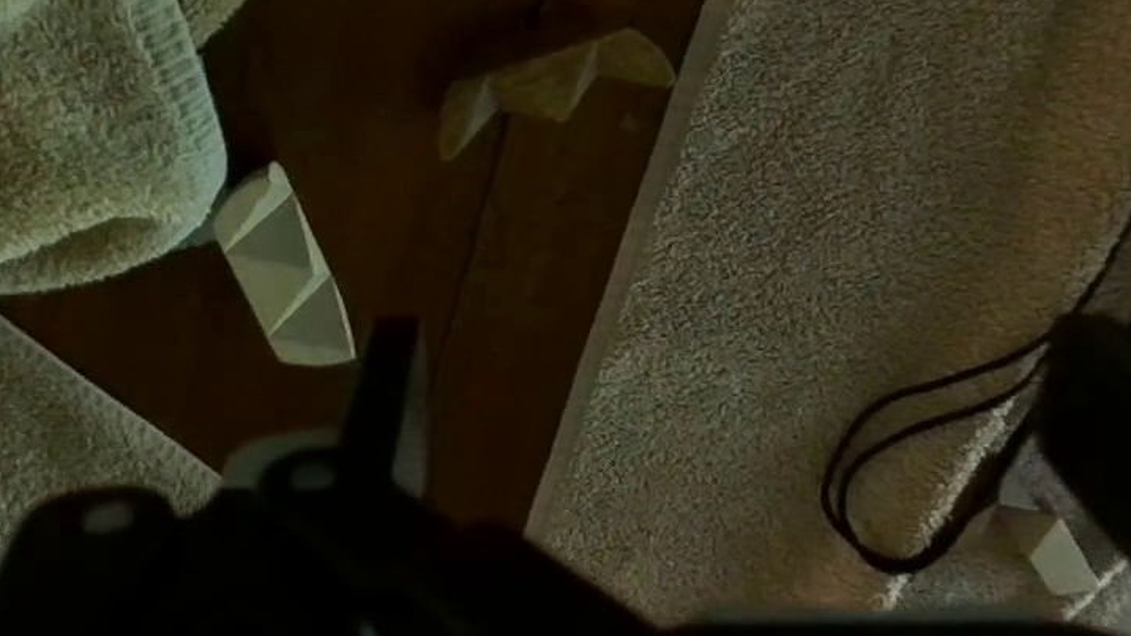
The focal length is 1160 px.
**Question:** Camera stays still; the crumpled towel seen at (10, 52) moves. Right or left to be horizontally centred?
**Answer:** right

**Question:** The darker block seen at (554, 81) stays put; if you carried the crumpled towel seen at (10, 52) there, would you move it right or left across the image?
**Answer:** right

**Question:** If the gripper fingers can only open to 49mm, is the pale block seen at (287, 272) narrow enough to fit between them?
**Answer:** yes

**Question:** Horizontally in the image, is the darker block seen at (554, 81) on the left or the right of the pale block seen at (287, 272)?
**Answer:** right

